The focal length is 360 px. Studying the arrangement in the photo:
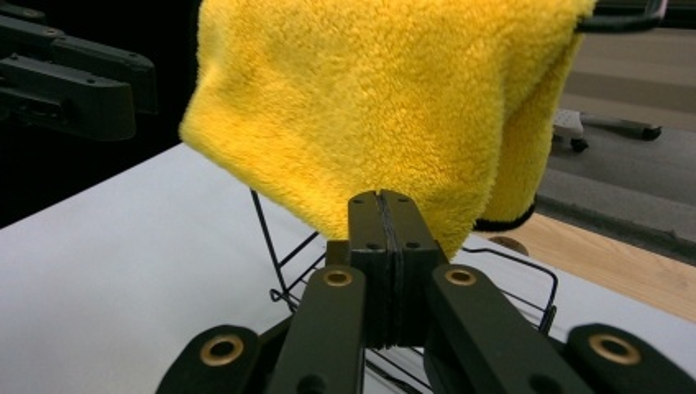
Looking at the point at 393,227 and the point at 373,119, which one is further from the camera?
the point at 373,119

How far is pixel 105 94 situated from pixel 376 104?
0.10m

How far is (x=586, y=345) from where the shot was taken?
55 millimetres

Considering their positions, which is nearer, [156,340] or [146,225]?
[156,340]

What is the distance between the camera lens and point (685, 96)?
1.04m

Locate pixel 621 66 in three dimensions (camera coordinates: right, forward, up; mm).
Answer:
(850, 1098, 404)

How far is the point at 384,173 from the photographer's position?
0.13 m

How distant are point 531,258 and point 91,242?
1.725ft

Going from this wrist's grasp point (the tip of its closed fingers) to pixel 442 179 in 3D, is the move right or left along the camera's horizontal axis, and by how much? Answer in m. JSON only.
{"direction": "right", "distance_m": 0.025}

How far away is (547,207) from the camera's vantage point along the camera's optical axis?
1.35 m

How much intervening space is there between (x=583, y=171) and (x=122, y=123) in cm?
174.6

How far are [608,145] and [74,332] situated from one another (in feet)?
6.53

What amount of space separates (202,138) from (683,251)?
150.5 centimetres

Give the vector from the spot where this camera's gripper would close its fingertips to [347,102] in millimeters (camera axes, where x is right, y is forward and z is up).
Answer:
(-9, 20, 41)

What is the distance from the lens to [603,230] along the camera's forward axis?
123.1 cm

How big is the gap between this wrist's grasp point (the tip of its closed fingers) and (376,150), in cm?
3.1

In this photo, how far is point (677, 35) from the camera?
989 millimetres

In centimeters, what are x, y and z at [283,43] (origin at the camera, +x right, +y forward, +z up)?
(-2.5, 13.7, 5.9)

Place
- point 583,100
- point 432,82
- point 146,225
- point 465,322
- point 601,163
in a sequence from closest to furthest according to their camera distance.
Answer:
point 465,322, point 432,82, point 146,225, point 583,100, point 601,163

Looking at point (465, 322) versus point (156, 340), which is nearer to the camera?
point (465, 322)

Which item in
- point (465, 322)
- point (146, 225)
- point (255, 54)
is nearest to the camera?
point (465, 322)

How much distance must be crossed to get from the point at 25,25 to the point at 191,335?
0.27 meters

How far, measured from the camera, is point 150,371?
309 mm

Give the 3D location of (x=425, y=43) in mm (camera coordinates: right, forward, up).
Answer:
(25, 115, 50)

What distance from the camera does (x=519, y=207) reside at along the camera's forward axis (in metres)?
0.16

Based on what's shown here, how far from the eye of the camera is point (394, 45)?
0.12m

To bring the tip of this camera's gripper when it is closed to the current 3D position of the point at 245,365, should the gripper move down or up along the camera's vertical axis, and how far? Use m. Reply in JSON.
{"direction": "down", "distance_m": 0.019}
